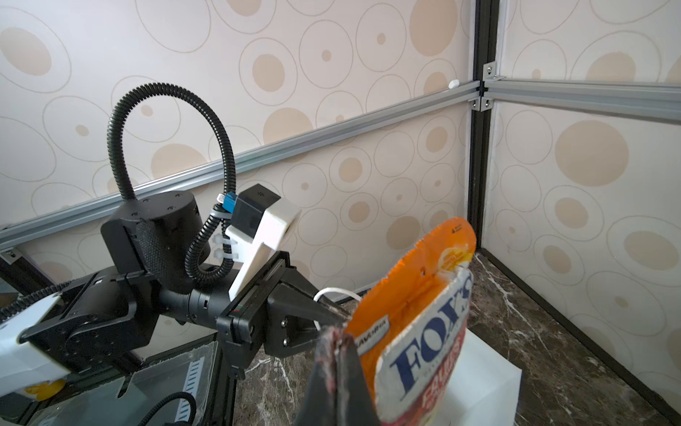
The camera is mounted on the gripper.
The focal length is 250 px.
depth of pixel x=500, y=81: 50 cm.
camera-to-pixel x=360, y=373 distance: 7 cm.
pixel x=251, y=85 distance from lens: 45 cm.
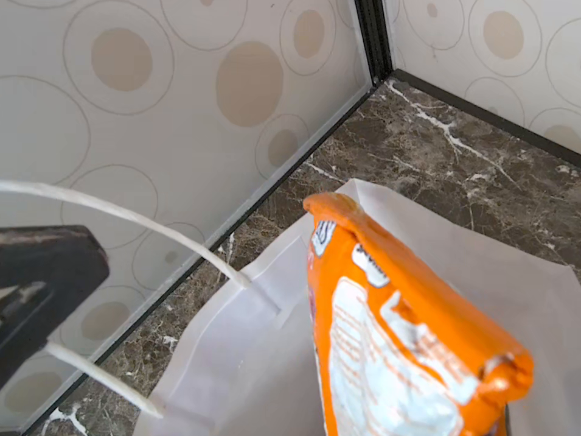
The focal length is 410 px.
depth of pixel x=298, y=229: 21 cm.
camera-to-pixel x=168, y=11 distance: 49 cm.
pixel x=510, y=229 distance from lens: 45 cm.
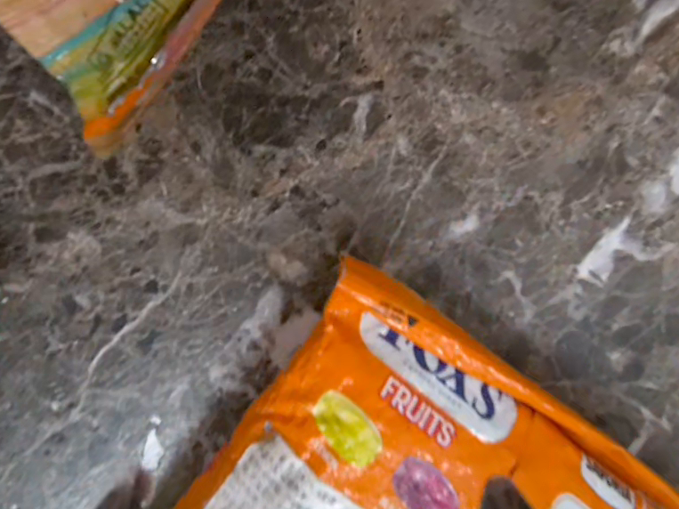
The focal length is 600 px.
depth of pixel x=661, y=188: 17 cm.
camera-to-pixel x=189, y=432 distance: 17 cm.
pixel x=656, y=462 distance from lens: 19 cm.
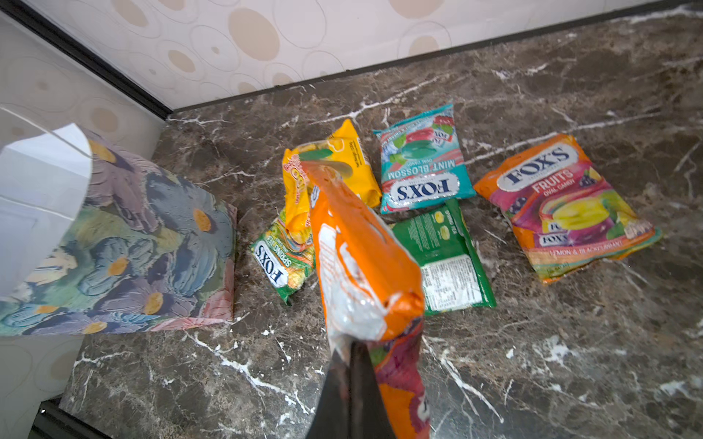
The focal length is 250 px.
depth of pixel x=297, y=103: 55 cm.
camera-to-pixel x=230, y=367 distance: 41 cm.
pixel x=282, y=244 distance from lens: 41 cm.
